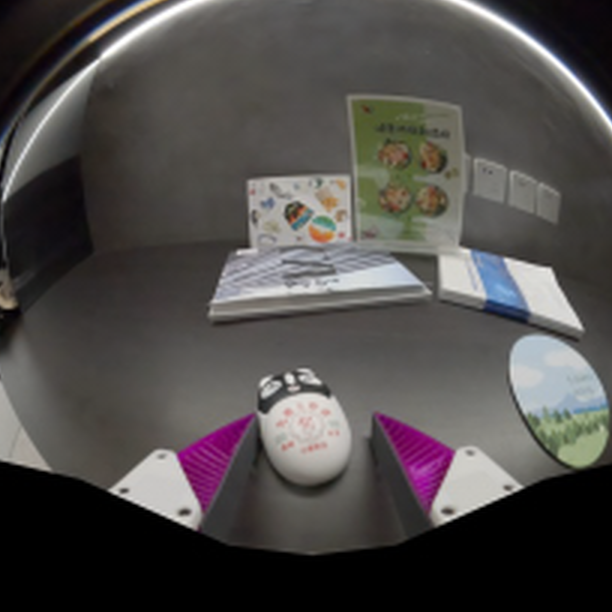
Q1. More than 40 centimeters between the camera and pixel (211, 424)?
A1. no

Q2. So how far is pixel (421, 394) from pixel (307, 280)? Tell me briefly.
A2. The estimated distance from pixel (307, 280) to pixel (421, 394) is 24 centimeters.

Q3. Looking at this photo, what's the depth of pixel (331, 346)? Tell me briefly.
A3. The distance between the lens and pixel (331, 346) is 28 centimeters.

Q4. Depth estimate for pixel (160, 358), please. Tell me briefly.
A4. The camera is separated from pixel (160, 358) by 27 centimeters.

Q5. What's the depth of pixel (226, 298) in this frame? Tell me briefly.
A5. The camera is separated from pixel (226, 298) by 35 centimeters.

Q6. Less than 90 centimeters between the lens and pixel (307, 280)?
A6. yes

